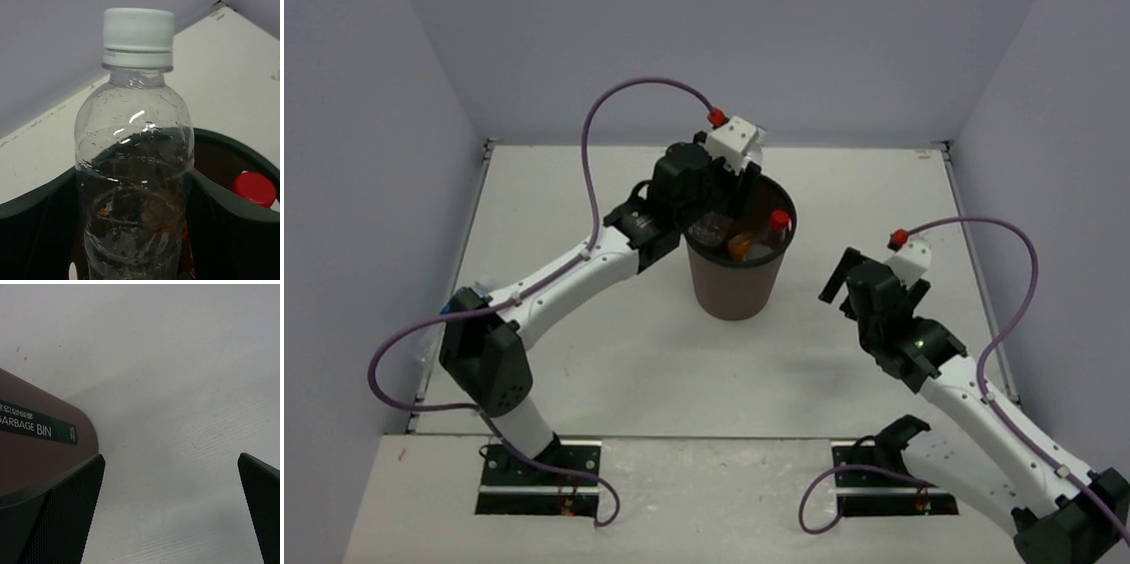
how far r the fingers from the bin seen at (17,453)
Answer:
13.6 cm.
